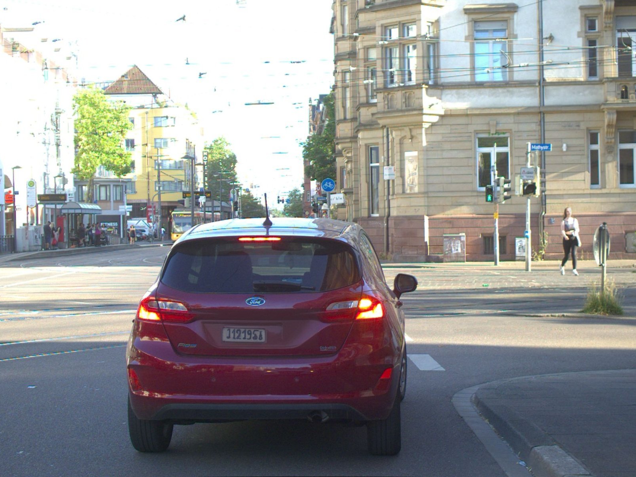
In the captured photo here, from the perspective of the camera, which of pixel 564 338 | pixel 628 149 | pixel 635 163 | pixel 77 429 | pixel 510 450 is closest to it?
pixel 510 450

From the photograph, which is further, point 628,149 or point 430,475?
point 628,149

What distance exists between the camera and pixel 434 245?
162 ft

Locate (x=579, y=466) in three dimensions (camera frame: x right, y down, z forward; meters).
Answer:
(1.47, 1.27, 7.68)

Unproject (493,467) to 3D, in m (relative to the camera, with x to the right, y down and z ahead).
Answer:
(1.07, 1.39, 8.34)

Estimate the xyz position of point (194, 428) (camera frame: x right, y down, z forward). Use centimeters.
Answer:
(-71, 109, 785)

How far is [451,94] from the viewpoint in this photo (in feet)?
162

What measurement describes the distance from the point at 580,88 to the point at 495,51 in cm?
342

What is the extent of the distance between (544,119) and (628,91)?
3157 millimetres

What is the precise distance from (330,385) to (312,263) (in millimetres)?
713

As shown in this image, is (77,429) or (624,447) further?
(77,429)

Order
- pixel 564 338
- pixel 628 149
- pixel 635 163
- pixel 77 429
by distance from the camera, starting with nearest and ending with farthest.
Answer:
pixel 77 429
pixel 564 338
pixel 628 149
pixel 635 163

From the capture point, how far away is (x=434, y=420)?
10.2 m

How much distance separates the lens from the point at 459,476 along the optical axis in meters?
7.92

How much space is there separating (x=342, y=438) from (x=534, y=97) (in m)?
41.1

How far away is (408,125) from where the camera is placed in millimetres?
50243

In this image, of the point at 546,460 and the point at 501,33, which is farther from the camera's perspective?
the point at 501,33

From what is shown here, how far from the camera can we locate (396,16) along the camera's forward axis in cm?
5007

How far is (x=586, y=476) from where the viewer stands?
7.37 m

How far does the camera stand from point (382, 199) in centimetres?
5662

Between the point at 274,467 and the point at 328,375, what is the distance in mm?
850

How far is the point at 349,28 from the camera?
66792 millimetres

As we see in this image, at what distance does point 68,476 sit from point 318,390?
1602 mm
